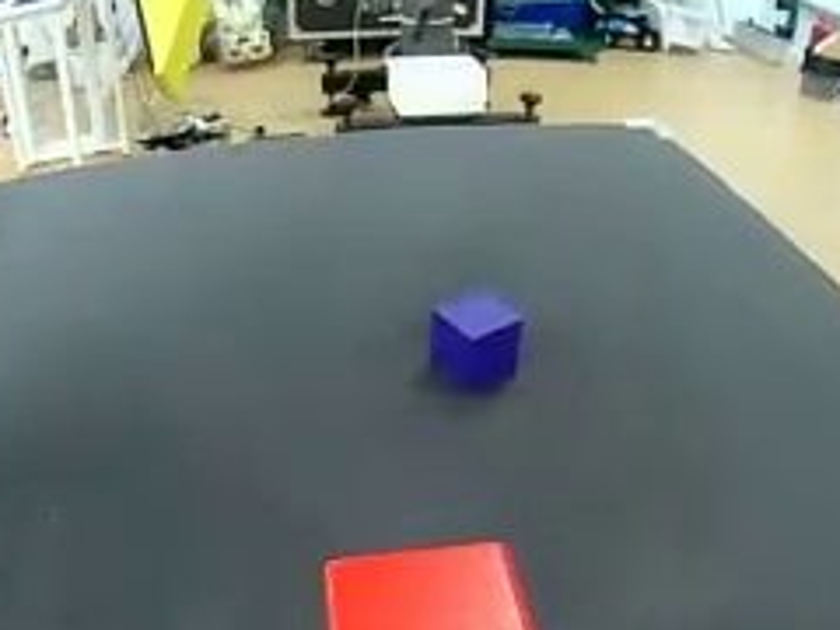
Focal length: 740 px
**Measure the width of the purple cube seen at (470, 330) from the image. Reply in plain English.**
That'd be about 39 millimeters.

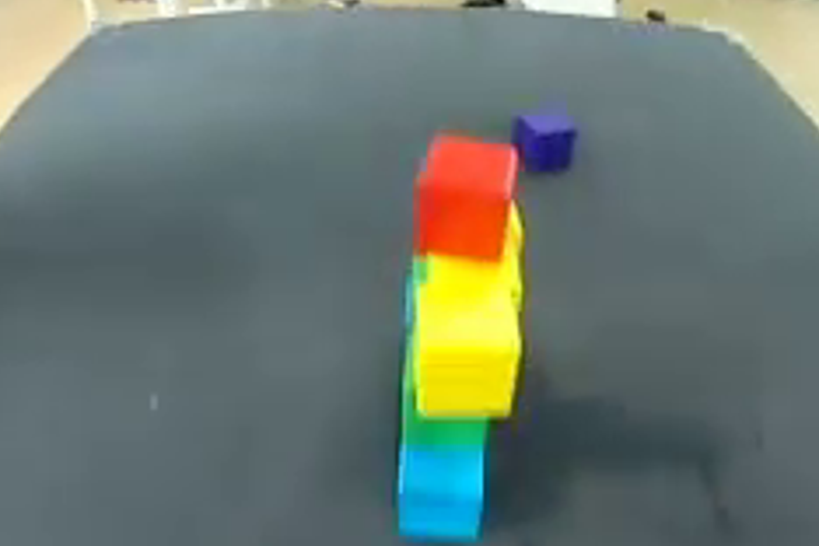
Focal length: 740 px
**Measure the width of the yellow cube seen at (463, 327) from the image. Reply in plain English.**
That'd be about 32 millimeters.

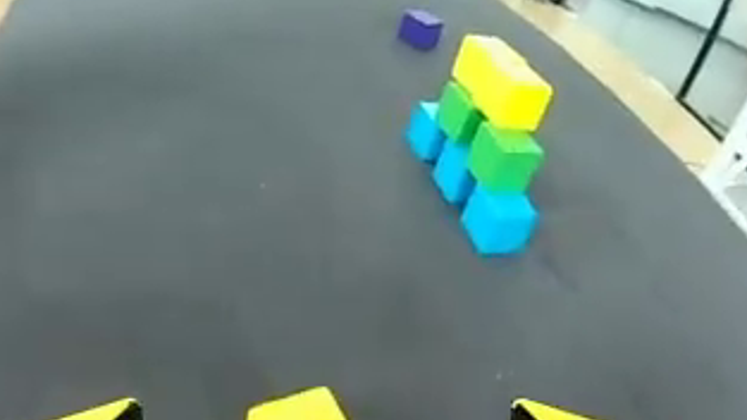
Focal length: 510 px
**Measure the width of the green cube seen at (507, 158) from the image. Reply in plain English.**
That'd be about 38 millimeters.

